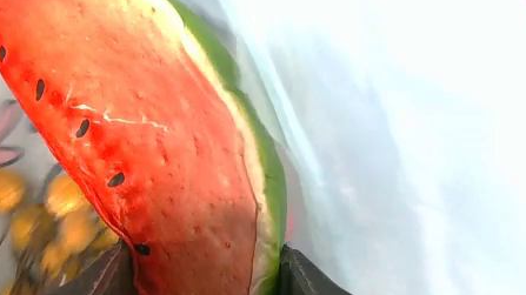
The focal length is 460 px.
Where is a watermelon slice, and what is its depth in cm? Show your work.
Position in the image: (147, 168)
Opposite edges: (79, 186), (248, 102)
Apparent span = √((248 − 79)² + (186 − 102)²) = 189 px
Physical span ≈ 5.2 cm
Distance = focal length × physical span ÷ apparent span = 460 × 5.2 ÷ 189 = 12.7 cm
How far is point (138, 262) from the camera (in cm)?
13.0
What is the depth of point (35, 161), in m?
0.277
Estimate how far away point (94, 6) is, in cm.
11.0
